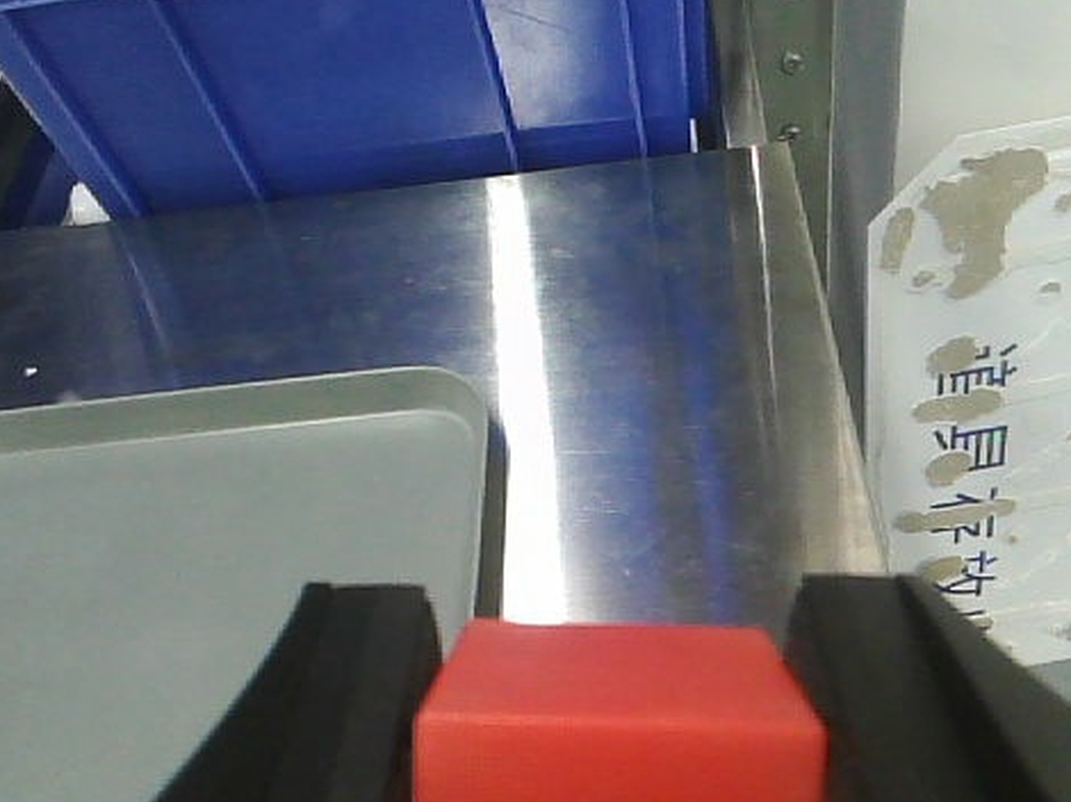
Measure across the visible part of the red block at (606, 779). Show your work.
Physical span ≈ 3.2 cm
Opposite edges: (415, 779), (821, 779)
Span in the image = 821 - 415 = 406 px
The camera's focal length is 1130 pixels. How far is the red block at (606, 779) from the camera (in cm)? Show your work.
Depth = focal length × physical span / span in the image = 1130 × 3.2 / 406 = 8.9 cm
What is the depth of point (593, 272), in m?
0.499
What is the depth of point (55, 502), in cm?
44.4
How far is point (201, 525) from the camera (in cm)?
42.4
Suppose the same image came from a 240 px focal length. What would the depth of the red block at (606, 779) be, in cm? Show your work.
Depth = focal length × physical span / span in the image = 240 × 3.2 / 406 = 1.9 cm
